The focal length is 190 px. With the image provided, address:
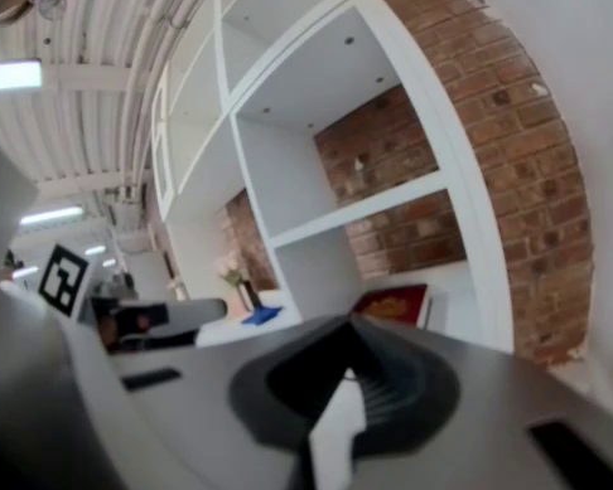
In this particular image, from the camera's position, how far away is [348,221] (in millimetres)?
195

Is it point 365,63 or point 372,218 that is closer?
point 365,63

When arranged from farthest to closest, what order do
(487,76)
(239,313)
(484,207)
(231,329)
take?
(239,313) → (231,329) → (487,76) → (484,207)

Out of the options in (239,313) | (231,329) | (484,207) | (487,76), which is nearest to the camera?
(484,207)

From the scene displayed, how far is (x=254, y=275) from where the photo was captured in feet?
3.107

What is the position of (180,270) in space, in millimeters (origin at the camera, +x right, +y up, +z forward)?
(-562, -119, 810)

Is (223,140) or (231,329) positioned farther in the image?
(231,329)

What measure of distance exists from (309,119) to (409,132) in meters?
0.237

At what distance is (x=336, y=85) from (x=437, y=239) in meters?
0.404

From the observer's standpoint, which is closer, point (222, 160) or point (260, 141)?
point (260, 141)

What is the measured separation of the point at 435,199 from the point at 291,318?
560mm

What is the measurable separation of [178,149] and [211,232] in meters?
0.453

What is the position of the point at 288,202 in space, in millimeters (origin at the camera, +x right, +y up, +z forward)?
(-34, 76, 336)

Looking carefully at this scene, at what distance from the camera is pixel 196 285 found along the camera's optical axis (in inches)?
33.33

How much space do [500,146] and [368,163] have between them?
31.9 centimetres

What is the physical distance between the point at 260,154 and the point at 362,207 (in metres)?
0.224

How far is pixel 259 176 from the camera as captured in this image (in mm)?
301

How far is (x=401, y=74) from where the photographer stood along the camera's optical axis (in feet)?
0.376

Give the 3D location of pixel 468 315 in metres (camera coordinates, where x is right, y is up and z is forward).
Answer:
(0.257, -0.126, 0.234)

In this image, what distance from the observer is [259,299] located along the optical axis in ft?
2.698

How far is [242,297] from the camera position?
0.888 meters

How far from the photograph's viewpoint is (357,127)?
432 millimetres

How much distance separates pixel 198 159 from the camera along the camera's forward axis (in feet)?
1.337
